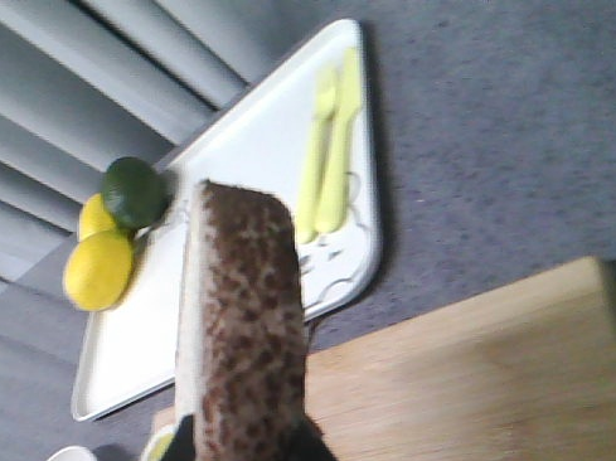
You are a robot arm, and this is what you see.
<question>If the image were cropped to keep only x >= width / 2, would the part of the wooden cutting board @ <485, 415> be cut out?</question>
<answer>no</answer>
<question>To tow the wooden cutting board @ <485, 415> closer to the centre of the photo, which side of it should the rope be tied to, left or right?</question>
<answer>left</answer>
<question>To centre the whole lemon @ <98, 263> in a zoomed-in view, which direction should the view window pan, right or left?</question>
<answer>left</answer>
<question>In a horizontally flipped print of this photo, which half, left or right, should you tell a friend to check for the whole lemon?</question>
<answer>right</answer>
